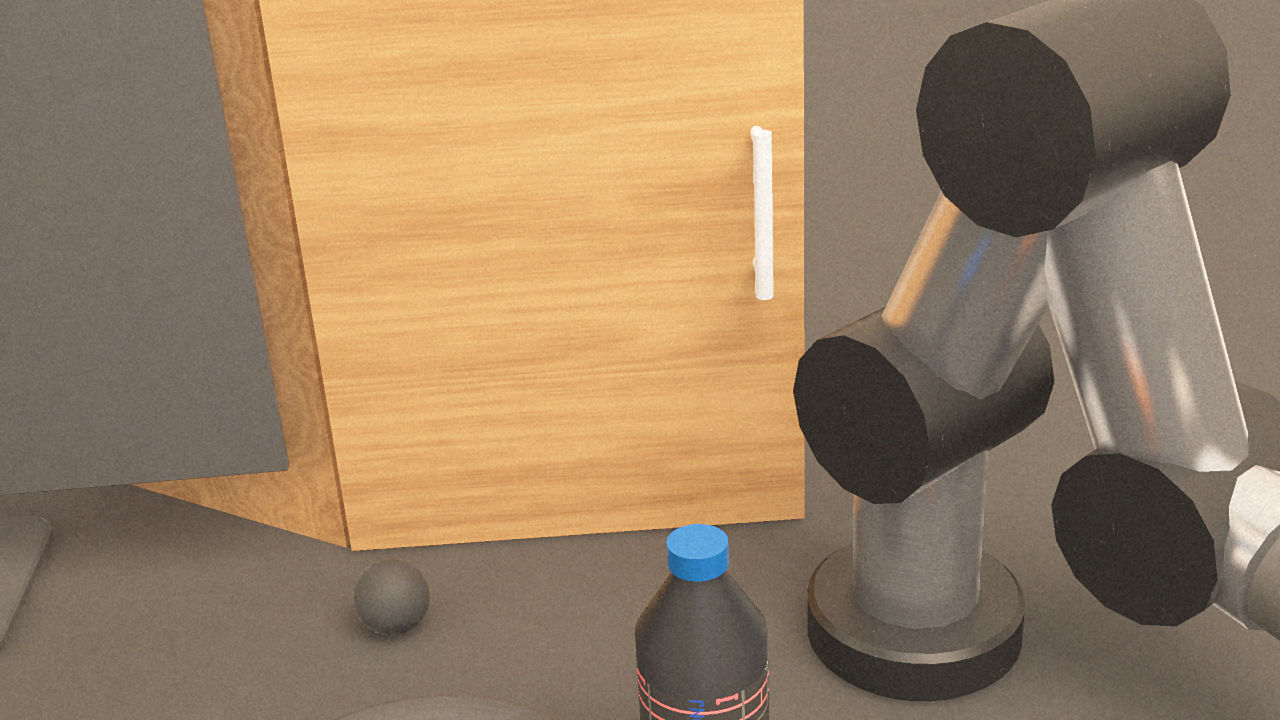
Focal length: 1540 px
The photo places the bottle located at <701, 638> at a depth of 74.7 cm.
The width of the ball is 4.7 cm.
